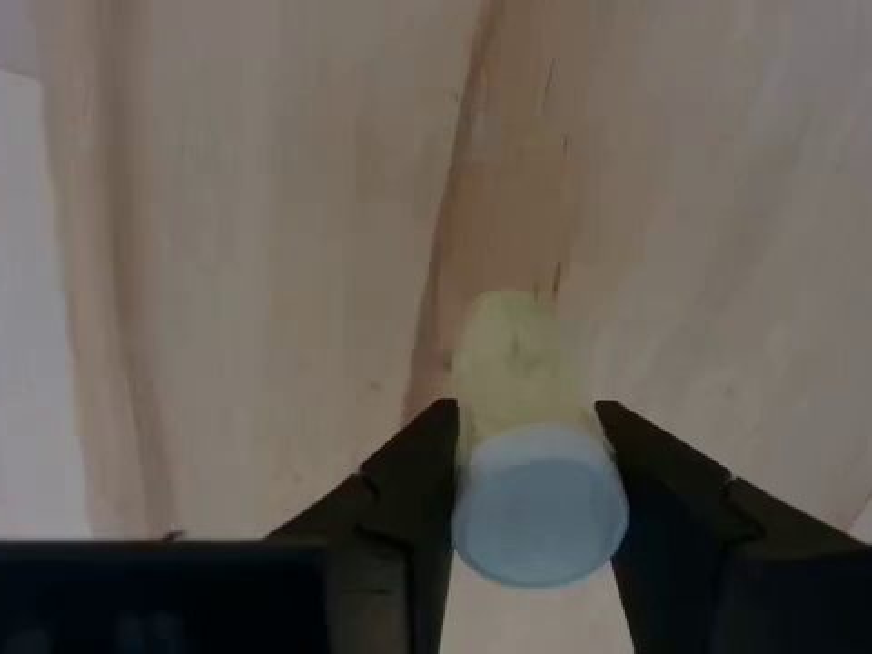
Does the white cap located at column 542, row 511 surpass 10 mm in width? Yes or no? Yes
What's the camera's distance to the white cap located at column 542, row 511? 80 mm
